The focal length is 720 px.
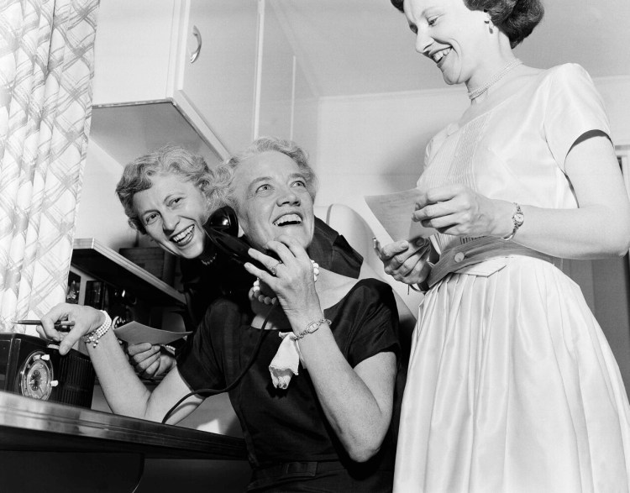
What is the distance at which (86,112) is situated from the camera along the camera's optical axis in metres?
1.66

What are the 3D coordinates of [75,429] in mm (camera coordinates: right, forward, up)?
(-277, 826, -211)

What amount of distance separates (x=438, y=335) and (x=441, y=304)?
0.05 m

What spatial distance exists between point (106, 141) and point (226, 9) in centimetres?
56

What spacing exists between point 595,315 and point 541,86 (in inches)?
76.9

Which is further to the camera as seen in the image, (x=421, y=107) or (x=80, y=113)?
(x=421, y=107)

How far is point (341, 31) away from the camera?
2.83 m

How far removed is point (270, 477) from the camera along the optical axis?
1.17 meters

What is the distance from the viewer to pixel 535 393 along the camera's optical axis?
36.1 inches

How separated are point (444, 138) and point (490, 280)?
0.36 m

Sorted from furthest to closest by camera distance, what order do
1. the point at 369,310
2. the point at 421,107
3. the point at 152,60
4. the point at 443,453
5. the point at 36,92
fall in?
the point at 421,107
the point at 152,60
the point at 36,92
the point at 369,310
the point at 443,453

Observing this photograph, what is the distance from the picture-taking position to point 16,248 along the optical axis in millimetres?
1342

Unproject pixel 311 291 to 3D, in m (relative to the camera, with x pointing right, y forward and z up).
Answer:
(-0.01, 1.08, -0.07)

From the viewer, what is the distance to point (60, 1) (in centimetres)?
158

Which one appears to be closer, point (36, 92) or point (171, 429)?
point (171, 429)

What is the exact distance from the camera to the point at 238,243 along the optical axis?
1271 millimetres

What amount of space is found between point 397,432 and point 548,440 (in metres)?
0.31

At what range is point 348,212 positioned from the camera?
2.30m

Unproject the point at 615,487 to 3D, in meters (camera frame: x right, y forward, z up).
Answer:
(0.37, 0.89, -0.30)

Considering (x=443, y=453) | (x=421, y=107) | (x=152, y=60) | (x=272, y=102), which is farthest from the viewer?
(x=421, y=107)

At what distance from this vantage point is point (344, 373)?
3.40 feet

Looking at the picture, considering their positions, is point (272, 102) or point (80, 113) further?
point (272, 102)

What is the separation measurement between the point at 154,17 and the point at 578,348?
1444 millimetres
